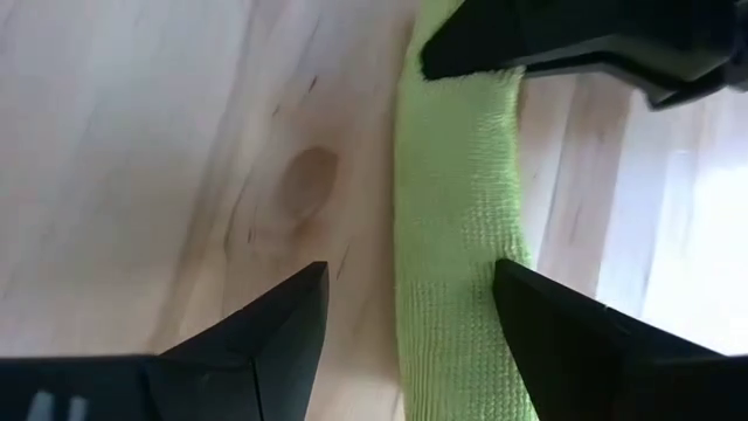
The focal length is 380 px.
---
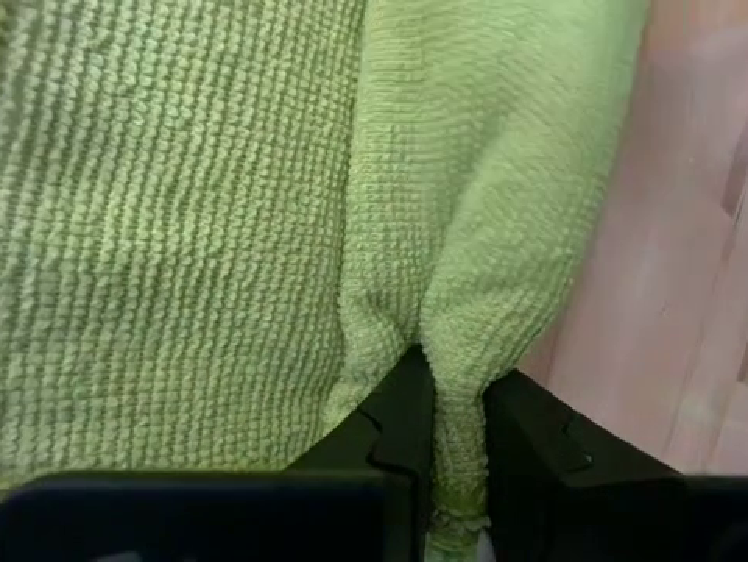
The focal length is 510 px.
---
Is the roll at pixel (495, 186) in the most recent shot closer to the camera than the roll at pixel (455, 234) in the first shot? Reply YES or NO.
YES
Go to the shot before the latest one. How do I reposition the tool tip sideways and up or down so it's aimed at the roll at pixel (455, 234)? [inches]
0.5 in to the right, 0.3 in up
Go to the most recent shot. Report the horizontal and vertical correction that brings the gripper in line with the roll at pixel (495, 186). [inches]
0.1 in to the right, 1.6 in up
